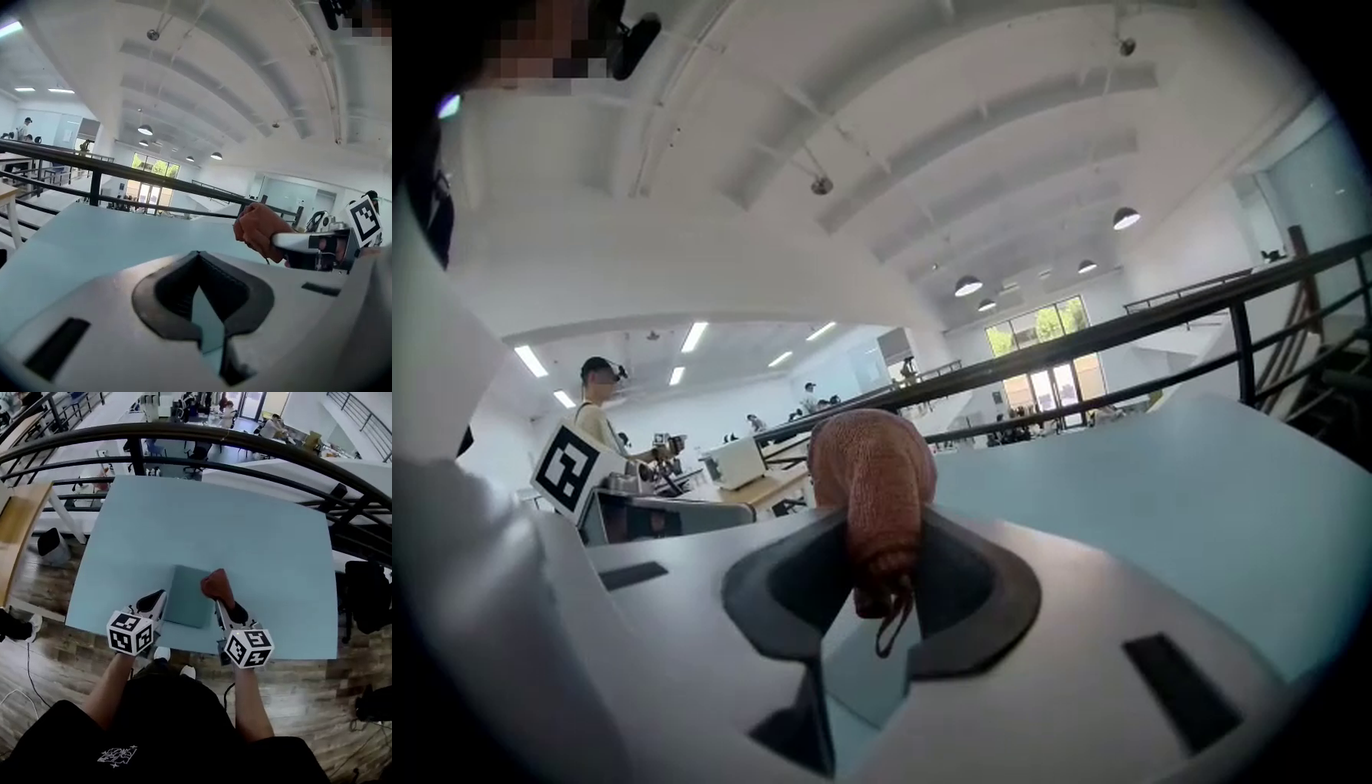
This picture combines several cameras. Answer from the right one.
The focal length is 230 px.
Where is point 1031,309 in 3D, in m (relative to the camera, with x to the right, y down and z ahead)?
(4.006, -2.134, 5.538)

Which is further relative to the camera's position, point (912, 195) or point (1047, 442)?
point (912, 195)

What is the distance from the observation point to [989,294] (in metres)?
5.63

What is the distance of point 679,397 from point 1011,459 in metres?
6.42

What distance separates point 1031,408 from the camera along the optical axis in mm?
5854

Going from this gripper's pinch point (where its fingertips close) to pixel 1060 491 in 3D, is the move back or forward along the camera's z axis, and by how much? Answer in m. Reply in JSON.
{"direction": "forward", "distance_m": 0.259}

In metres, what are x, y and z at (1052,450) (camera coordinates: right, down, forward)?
(0.448, 0.169, 0.527)

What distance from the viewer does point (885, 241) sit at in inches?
152.49

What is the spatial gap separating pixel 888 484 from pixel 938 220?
15.464 ft

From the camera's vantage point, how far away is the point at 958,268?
4990 mm

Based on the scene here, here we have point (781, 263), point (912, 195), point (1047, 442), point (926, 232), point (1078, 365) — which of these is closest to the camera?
point (1047, 442)

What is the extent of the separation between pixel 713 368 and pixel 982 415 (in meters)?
7.42

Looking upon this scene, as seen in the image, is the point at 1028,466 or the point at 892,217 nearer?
the point at 1028,466

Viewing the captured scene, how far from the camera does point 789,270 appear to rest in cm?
261.0

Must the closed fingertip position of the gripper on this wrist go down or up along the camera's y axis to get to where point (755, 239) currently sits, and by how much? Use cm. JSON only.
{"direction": "up", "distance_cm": 182.0}

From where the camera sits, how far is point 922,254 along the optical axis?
173.02 inches

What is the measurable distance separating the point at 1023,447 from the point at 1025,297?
6.38 m

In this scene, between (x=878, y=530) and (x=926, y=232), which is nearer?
(x=878, y=530)

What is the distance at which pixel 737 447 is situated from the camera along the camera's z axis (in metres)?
1.22

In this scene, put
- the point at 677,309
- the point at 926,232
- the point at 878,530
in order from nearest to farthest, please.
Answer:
1. the point at 878,530
2. the point at 677,309
3. the point at 926,232

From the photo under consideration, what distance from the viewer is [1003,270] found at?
5094mm

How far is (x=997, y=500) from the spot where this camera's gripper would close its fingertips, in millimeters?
447

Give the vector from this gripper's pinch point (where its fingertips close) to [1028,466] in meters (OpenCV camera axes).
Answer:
(0.368, 0.145, 0.406)

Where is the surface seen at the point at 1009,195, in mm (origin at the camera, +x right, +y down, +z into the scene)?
(2121, -3278, 2955)

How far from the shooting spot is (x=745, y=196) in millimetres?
1941

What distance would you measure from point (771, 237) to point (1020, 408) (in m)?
6.89

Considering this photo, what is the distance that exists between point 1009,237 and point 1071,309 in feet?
8.83
